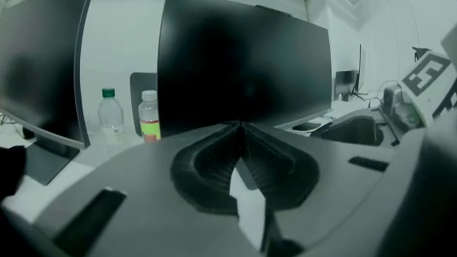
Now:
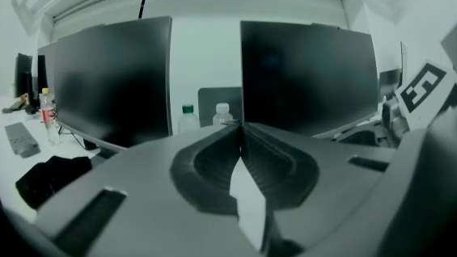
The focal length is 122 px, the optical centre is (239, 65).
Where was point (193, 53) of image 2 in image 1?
[140, 37]
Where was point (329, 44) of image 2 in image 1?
[274, 30]
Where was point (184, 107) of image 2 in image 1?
[104, 91]
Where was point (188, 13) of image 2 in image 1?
out of view
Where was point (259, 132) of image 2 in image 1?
on the gripper
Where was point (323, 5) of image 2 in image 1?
[286, 2]
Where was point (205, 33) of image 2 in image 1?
[155, 16]
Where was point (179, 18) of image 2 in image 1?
out of view
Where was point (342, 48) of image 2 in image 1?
[290, 36]
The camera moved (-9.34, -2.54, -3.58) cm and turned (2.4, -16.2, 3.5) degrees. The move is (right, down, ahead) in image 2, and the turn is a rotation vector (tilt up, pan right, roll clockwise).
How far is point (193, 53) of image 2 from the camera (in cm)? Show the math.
In image 1: (140, 37)
Lens distortion: too large to triangulate
Depth ≈ 72.4 cm
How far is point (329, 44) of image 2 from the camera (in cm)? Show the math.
In image 1: (274, 30)
Lens distortion: too large to triangulate
Depth ≈ 30.2 cm
